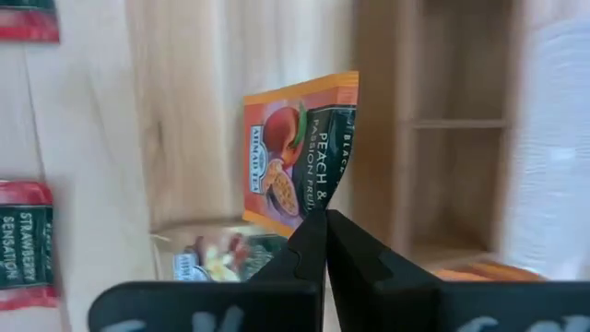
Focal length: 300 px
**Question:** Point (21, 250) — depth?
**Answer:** The depth is 14.3 cm.

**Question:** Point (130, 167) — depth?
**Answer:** The depth is 15.5 cm.

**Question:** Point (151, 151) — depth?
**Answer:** The depth is 15.7 cm.

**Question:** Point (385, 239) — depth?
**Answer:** The depth is 16.0 cm.

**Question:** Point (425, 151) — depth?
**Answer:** The depth is 19.9 cm.

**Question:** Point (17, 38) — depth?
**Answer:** The depth is 13.4 cm.

